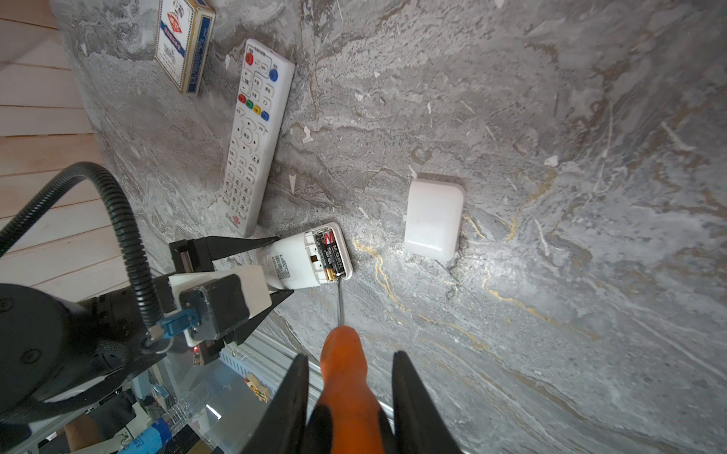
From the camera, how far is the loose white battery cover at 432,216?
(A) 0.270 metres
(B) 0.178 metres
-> B
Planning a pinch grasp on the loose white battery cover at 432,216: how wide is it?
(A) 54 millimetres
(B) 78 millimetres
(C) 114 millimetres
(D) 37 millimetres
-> D
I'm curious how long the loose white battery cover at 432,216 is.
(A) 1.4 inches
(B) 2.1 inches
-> B
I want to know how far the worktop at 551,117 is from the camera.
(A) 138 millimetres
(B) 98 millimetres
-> A
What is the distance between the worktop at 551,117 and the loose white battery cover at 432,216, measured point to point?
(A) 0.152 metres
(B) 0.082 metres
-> B
